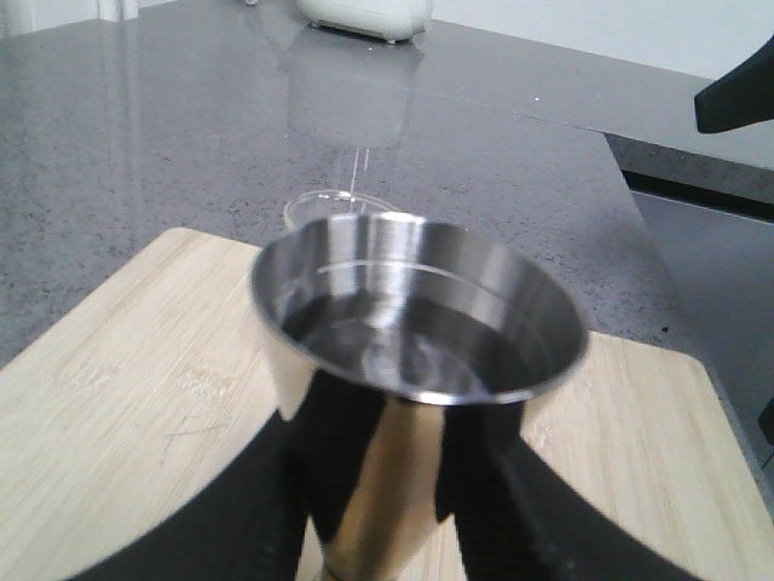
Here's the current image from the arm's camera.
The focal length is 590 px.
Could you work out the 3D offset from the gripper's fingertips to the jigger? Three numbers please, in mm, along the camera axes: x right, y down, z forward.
(4, -23, -10)
